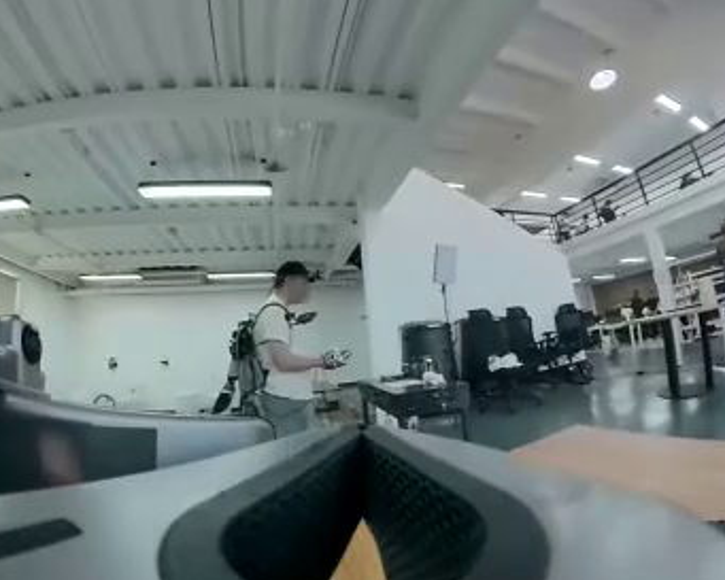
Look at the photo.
I want to know how far the surface at (300,124) is from the surface at (383,245). Round it. Tell me briefly.
I get 1.9 meters.
How much distance separates the camera from the surface at (322,1)? Round it. Tell me briefly.
The surface at (322,1) sits about 1.4 meters away.
Under 2 meters from the camera, the surface at (388,298)?
No
Could you estimate how far the surface at (258,336) is from the camera? Round it. Tell me briefly.
Around 1.6 meters.
I want the one farther from the camera, the surface at (300,124) or the surface at (383,245). Tell me briefly.
The surface at (383,245) is the more distant one.
From this vantage point, how far off is the surface at (128,168)? Round it. Tell me briefly.
The surface at (128,168) sits about 2.6 meters away.
How far from the camera would you say the surface at (139,41) is? Round it. Tell me briefly.
It's about 1.4 meters away.
